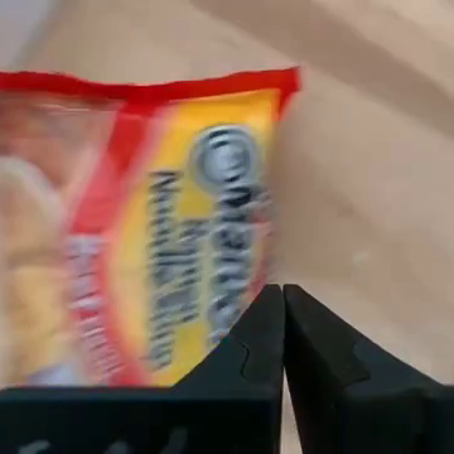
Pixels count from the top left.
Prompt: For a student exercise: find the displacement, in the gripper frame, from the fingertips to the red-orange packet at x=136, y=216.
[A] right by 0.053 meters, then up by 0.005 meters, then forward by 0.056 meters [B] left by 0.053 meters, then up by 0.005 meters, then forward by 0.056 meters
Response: B

